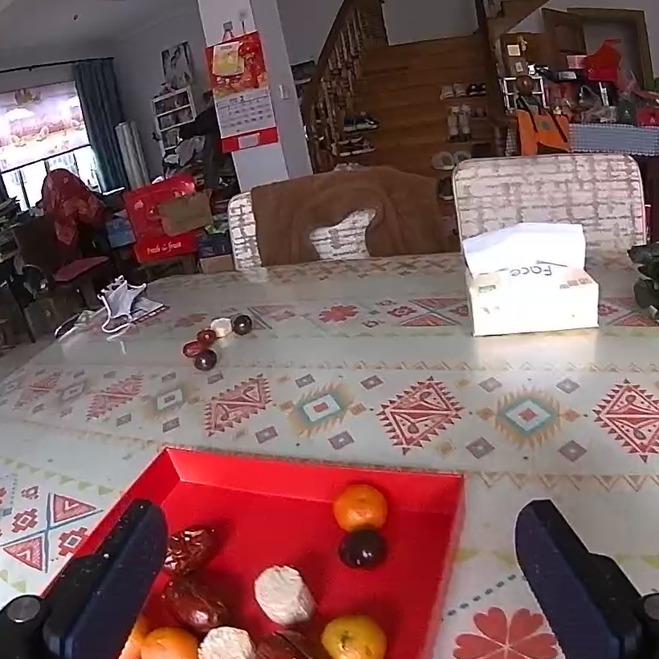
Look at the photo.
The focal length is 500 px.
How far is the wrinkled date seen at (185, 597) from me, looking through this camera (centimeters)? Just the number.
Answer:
24.9
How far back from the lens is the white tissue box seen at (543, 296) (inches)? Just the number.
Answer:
18.5
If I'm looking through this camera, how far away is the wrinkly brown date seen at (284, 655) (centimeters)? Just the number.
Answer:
20.4
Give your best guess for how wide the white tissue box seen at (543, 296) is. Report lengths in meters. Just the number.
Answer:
0.070
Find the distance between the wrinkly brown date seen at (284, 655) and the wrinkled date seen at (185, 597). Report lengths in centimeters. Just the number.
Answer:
7.7
